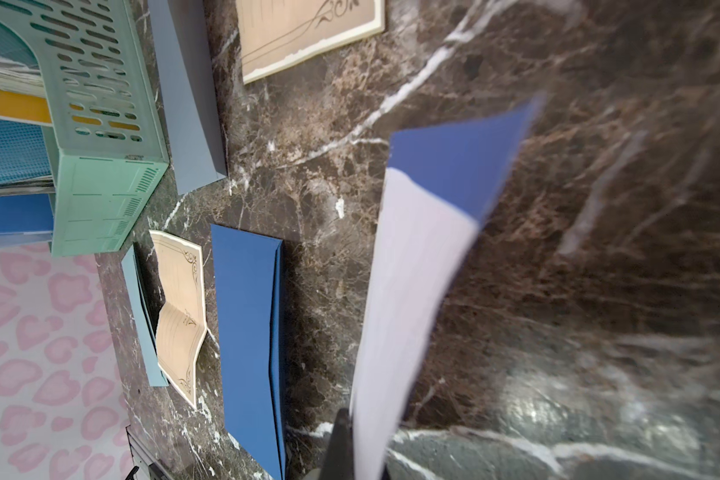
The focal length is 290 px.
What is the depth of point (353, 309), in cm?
18.1
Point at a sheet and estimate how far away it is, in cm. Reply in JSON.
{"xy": [182, 317], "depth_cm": 37.0}
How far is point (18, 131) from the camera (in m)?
0.320
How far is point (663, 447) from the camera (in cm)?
9.9
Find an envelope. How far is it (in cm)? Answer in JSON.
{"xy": [246, 254], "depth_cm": 25.0}
